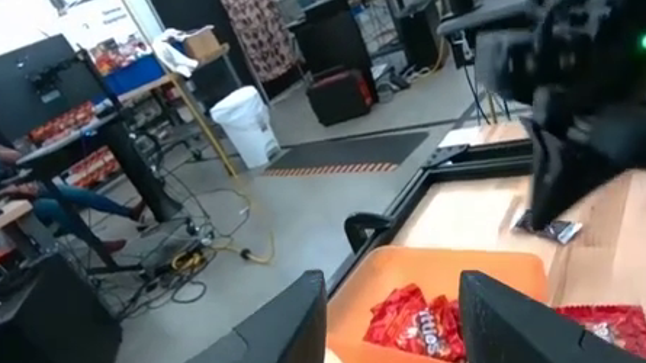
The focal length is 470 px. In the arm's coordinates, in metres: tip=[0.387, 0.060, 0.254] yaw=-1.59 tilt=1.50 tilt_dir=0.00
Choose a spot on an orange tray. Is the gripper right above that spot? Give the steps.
Orange tray: at (394, 267)
Going straight down, the gripper lands: below the picture
Error right in the picture ~ -0.038 m
Error up in the picture ~ 0.337 m
Picture right, in the arm's axes = (cos(yaw), sin(yaw)) = (cos(-1.59), sin(-1.59)) = (-0.019, -1.000)
Picture up, in the arm's axes = (-sin(yaw), cos(yaw)) = (1.000, -0.019)
Move = error right * picture right + error up * picture up = -0.038 * (-0.019, -1.000) + 0.337 * (1.000, -0.019) = (0.338, 0.032) m
Target = tip + move = (0.387, 0.060) + (0.338, 0.032) = (0.725, 0.092) m
Distance to move = sqrt(0.338**2 + 0.032**2) = 0.340 m
Lined up (within 0.02 m)? 0.340 >= 0.02, so no
